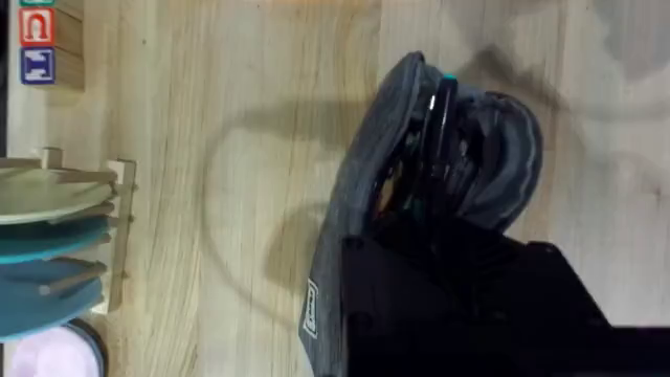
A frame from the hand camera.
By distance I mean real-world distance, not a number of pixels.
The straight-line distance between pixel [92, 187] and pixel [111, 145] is 6.3 centimetres.
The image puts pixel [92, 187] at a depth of 27.0 centimetres.
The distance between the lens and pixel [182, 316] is 32.0 centimetres.
